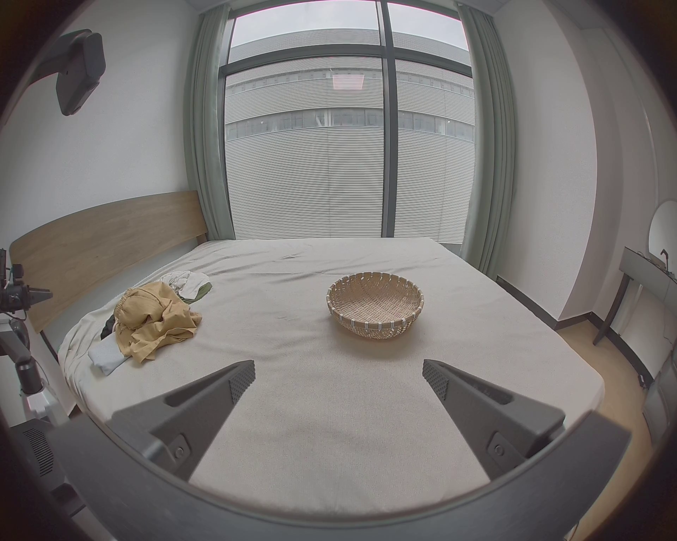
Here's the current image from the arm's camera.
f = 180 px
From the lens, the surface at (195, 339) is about 43 centimeters away.
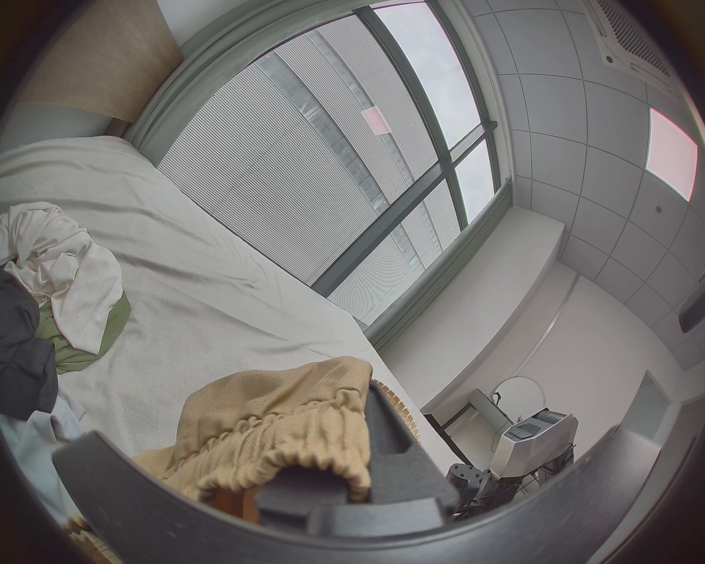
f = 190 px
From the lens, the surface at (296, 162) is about 101 centimeters away.
